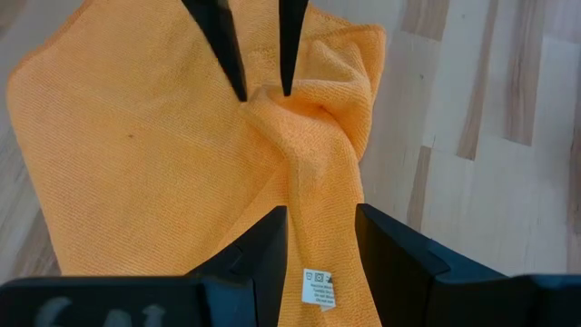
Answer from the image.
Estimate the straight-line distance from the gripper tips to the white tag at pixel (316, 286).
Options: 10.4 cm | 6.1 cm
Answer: 10.4 cm
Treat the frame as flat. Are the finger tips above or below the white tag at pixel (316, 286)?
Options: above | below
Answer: above
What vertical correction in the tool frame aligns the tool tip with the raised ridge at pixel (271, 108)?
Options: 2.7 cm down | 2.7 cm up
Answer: 2.7 cm up
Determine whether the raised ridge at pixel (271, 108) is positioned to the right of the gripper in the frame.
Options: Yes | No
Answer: No
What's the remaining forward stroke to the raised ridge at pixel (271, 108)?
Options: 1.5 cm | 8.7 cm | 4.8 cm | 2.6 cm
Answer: 8.7 cm
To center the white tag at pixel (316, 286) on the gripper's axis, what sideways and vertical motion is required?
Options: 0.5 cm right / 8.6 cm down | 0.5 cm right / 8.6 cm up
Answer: 0.5 cm right / 8.6 cm down
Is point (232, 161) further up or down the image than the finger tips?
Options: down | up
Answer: up
